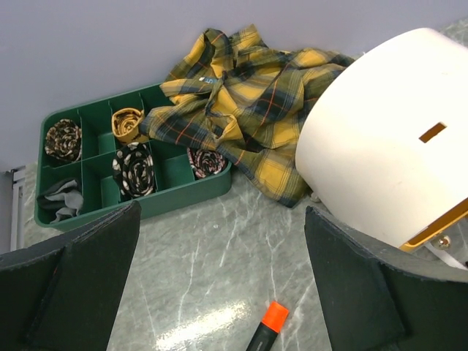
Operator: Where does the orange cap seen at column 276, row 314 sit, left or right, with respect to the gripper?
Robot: right
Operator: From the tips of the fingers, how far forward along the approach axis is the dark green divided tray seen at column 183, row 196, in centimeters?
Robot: 18.3 centimeters
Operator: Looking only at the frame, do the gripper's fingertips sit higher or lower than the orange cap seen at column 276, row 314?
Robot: higher
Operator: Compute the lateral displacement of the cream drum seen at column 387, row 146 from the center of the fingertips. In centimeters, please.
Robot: 14.9 centimeters to the right
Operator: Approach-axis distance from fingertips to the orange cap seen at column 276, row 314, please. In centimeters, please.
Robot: 2.2 centimeters
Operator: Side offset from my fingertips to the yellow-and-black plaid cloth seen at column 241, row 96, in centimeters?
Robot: 1.6 centimeters to the right
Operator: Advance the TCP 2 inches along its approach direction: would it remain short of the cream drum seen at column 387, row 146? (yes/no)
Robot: yes
